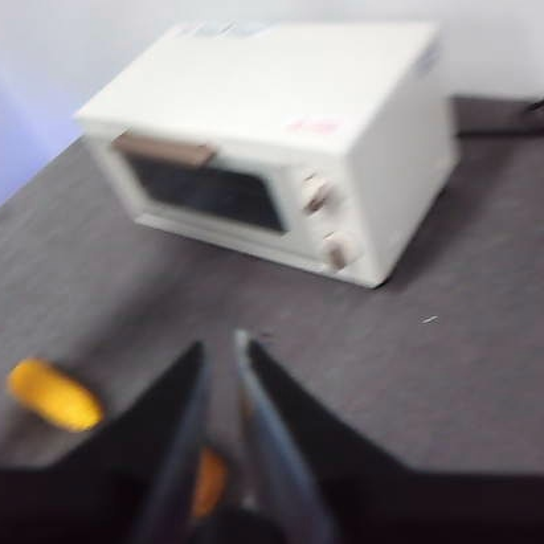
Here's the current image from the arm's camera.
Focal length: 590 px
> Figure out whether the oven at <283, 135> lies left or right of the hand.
Right, as far as I can tell.
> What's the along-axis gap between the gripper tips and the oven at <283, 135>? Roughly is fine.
Roughly 41 centimetres.
